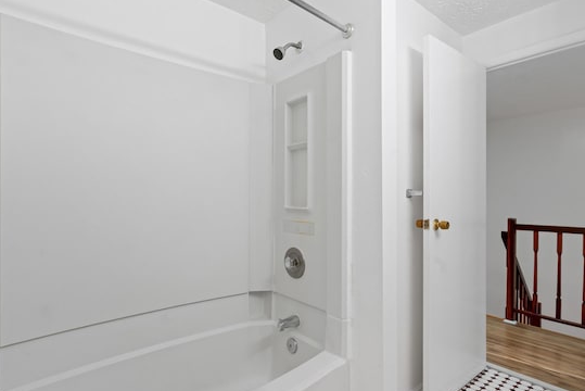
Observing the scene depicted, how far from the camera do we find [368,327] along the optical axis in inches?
56.7

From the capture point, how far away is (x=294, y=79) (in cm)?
181

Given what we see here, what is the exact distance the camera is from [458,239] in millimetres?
1910

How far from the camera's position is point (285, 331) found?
1850mm

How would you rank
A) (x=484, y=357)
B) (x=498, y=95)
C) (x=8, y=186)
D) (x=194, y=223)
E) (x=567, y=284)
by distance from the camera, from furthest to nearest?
(x=567, y=284) → (x=498, y=95) → (x=484, y=357) → (x=194, y=223) → (x=8, y=186)

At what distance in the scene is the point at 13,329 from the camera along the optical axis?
1.18m

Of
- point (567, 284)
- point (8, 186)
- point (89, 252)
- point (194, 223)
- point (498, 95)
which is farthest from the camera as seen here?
point (567, 284)

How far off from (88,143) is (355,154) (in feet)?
3.96

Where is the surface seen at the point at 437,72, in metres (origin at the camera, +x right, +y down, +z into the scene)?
(0.78, -0.67, 1.76)

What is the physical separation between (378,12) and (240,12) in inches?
36.5

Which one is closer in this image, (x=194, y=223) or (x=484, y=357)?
(x=194, y=223)

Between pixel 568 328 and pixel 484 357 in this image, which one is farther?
pixel 568 328

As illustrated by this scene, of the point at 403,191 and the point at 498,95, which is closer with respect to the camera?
the point at 403,191

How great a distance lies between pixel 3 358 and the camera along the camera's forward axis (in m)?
1.17

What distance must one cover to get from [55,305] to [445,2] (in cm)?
251

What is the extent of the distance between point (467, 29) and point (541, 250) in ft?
11.7

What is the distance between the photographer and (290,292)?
1856 millimetres

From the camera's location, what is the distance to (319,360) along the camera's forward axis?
4.86ft

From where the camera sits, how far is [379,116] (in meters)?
1.39

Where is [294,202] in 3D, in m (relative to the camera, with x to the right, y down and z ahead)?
(0.01, 0.04, 1.89)

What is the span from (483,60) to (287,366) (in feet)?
7.54

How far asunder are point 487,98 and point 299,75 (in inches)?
115

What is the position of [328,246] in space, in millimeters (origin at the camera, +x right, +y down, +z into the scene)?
(172, 246, 1590)
